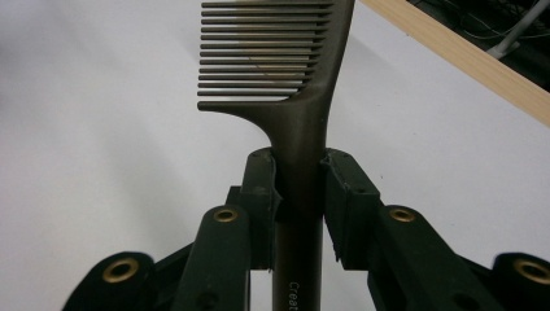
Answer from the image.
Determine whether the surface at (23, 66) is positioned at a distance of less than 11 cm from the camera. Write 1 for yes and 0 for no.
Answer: 0
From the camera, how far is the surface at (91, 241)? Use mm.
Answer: 198 mm
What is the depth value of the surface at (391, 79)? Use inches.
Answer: 12.0 in
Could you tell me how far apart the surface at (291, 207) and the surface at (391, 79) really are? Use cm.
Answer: 27.1 cm
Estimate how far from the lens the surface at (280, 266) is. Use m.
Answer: 0.083 m
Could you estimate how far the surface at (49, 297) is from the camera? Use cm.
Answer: 17.9 cm
